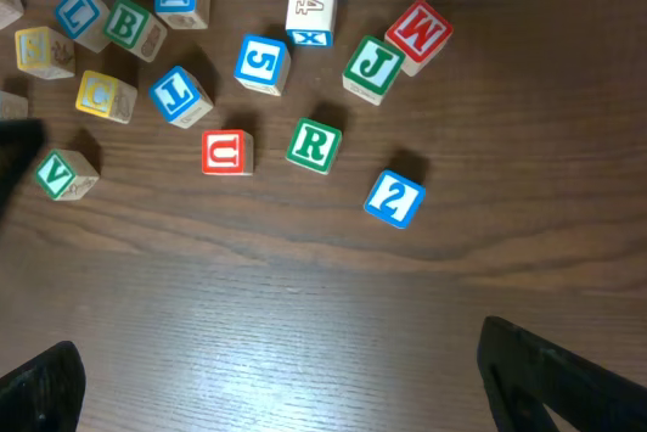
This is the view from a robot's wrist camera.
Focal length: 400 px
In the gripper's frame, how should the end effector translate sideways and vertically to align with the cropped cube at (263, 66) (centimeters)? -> Left 0.3 cm / up 5.3 cm
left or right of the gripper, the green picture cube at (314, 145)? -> Right
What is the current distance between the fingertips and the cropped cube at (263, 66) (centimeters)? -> 21.9 cm
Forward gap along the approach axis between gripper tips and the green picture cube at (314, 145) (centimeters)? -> 18.7 cm
